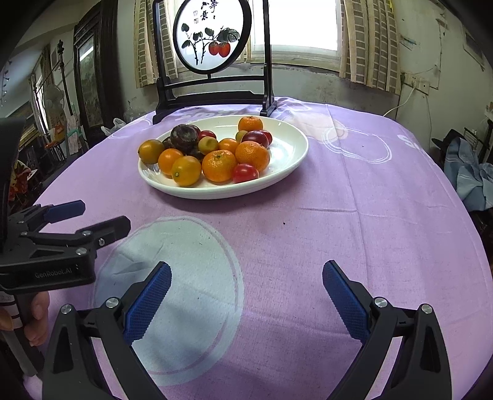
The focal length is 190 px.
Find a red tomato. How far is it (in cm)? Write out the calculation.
Position in the image: (243, 172)
Opposite edges: (233, 174), (256, 169)
Size in pixels = √((256 - 233)² + (174 - 169)²) = 24 px
Physical size ≈ 2.6 cm
Depth = focal length × physical size / size in pixels = 190 × 2.6 / 24 = 20.6 cm
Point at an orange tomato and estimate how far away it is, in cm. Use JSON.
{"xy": [168, 156], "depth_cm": 22.9}
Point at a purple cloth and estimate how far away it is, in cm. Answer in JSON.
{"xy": [367, 202], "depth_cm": 20.2}
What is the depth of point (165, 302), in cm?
13.3
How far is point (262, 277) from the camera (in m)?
0.149
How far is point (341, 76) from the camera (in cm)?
67.2
